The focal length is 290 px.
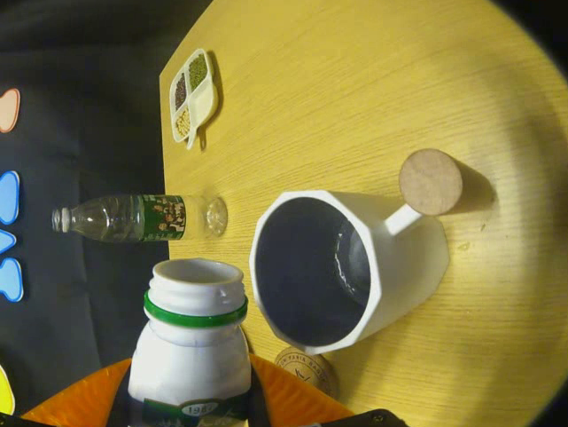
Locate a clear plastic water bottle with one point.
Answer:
(140, 217)

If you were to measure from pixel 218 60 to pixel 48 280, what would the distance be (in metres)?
0.603

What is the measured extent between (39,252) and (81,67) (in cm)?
63.9

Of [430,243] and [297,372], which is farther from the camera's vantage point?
[297,372]

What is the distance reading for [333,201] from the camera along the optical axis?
12.3 cm

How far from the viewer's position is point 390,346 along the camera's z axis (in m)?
0.203

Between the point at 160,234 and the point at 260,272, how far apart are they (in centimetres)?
21.4

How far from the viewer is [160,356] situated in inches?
3.36

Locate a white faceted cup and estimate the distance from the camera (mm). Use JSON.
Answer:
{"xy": [397, 269], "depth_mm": 119}

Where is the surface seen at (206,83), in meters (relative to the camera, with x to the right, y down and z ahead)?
(-0.108, -0.251, 0.428)

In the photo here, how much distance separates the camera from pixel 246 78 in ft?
1.238

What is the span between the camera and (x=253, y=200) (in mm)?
358

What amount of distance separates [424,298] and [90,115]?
796 millimetres

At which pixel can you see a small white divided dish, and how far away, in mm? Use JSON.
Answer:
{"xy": [193, 96], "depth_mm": 465}

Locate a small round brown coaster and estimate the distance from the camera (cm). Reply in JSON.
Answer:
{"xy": [308, 368], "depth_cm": 24.2}

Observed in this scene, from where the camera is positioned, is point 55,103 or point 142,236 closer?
point 142,236

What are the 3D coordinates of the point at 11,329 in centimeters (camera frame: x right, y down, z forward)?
(-54.5, 27.2, 35.2)

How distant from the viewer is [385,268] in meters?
0.111

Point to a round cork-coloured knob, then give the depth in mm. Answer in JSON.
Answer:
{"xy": [430, 181], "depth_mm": 90}

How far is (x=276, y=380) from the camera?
109 millimetres

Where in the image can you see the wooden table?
(415, 74)

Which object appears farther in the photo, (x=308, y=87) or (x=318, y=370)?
(x=308, y=87)

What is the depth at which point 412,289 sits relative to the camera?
0.454 ft
